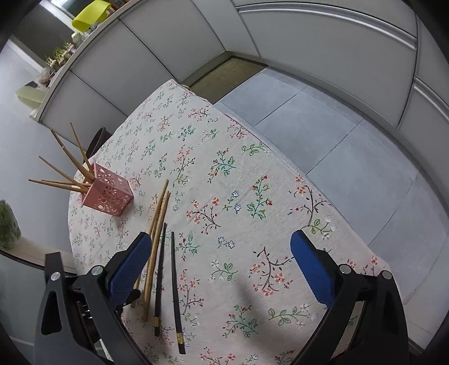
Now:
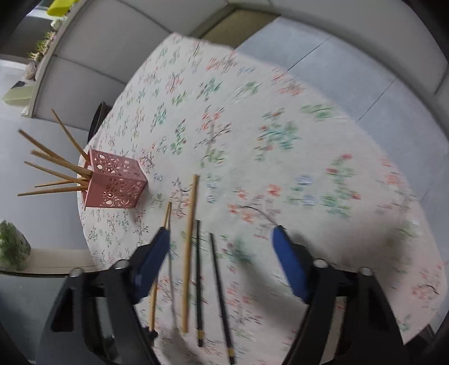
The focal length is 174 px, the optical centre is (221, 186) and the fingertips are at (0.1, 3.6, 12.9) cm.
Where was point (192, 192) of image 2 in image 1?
[164, 204]
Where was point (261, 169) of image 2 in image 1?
[209, 187]
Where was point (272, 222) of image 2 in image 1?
[213, 223]
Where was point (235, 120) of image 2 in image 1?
[199, 155]
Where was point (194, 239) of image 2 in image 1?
[161, 237]
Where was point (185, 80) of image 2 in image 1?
[172, 123]
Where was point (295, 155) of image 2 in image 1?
[231, 178]
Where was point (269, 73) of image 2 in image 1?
[227, 123]
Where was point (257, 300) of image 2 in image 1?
[200, 284]
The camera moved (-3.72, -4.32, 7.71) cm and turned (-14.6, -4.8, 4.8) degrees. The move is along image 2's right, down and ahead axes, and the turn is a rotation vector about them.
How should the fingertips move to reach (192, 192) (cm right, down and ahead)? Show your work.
Same point in image 1: (164, 204)
Lens distortion: small
With the camera's turn undone = (164, 204) rotated by (14.6, 4.8, -4.8) degrees = (179, 164)
Disparity in y = 164 - 192 = -28 px
Pixels from centre = 164 - 186 = -22 px
Depth = (focal length * move down - pixels from centre * move ahead) / disparity = (174 * (-4.32) - (-22) * 7.71) / (-28) = (-751.68 - (-169.62)) / (-28) = -582.06 / (-28) = 20.8 cm
Right of the camera = (x - centre x) * depth / focal length = (192 - 221) * 20.8 / 174 = -3.5 cm
Down from the camera = (y - centre y) * depth / focal length = (192 - 186) * 20.8 / 174 = 0.7 cm
From the fingertips = (right, down, depth) - fingertips = (-3.5, 0.7, 20.8) - (0.1, 3.6, 12.9) = (-3.6, -2.9, 7.9) cm
Is that point where the fingertips would close? no
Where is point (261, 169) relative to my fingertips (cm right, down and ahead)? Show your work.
Same point in image 1: (209, 187)
Lens distortion: small
With the camera's turn undone = (209, 187) rotated by (14.6, 4.8, -4.8) degrees = (222, 142)
Disparity in x = 222 - 261 = -39 px
Pixels from centre = 222 - 221 = 1 px
Depth = (focal length * move right - pixels from centre * move ahead) / disparity = (174 * (-3.72) - 1 * 7.71) / (-39) = (-647.28 - 7.71) / (-39) = -654.99 / (-39) = 16.8 cm
Right of the camera = (x - centre x) * depth / focal length = (261 - 221) * 16.8 / 174 = 3.9 cm
Down from the camera = (y - centre y) * depth / focal length = (169 - 186) * 16.8 / 174 = -1.6 cm
From the fingertips = (right, down, depth) - fingertips = (3.9, -1.6, 16.8) - (0.1, 3.6, 12.9) = (3.8, -5.2, 3.9) cm
Is that point where the fingertips would close? no
